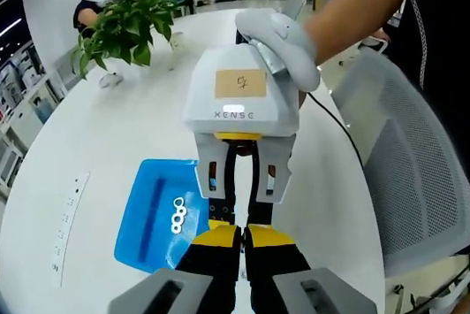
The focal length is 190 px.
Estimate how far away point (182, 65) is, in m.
0.609
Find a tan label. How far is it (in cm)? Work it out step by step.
Pixel: (234, 83)
Edge pixels: (215, 84), (265, 82)
Apparent size = sqrt((265 - 215)^2 + (84 - 82)^2) = 50 px
Actual size: about 2.5 cm
Depth = focal length * actual size / apparent size = 190 * 2.5 / 50 = 9.5 cm
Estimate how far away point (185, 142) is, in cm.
36.2
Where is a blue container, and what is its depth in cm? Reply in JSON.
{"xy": [150, 246], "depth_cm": 22.5}
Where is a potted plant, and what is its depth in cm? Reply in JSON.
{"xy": [126, 20], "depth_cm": 36.5}
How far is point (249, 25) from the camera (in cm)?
9.1
